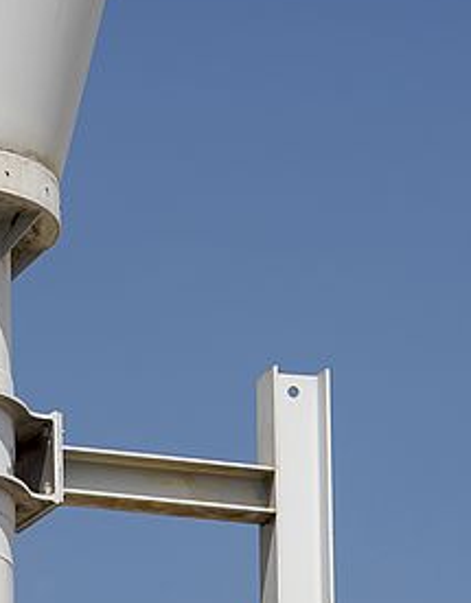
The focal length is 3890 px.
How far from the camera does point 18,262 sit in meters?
32.7

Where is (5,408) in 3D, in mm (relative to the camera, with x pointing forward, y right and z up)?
(31683, -1873, -874)

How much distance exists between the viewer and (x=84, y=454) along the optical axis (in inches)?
1285

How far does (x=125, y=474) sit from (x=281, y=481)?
4.84ft

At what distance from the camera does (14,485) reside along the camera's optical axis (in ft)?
103

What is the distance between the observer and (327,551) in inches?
1321

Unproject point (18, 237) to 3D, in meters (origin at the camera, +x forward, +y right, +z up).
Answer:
(32.12, -1.79, 0.52)

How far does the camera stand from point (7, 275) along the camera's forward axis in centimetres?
3222

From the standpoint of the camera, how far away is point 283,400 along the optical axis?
3361 cm

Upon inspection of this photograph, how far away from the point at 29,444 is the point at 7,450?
29.0 inches

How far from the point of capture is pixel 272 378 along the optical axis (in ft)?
110

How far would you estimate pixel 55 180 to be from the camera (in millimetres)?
32320

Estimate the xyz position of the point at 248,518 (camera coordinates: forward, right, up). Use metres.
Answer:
(33.54, 0.11, -1.87)

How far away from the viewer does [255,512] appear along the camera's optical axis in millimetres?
33415
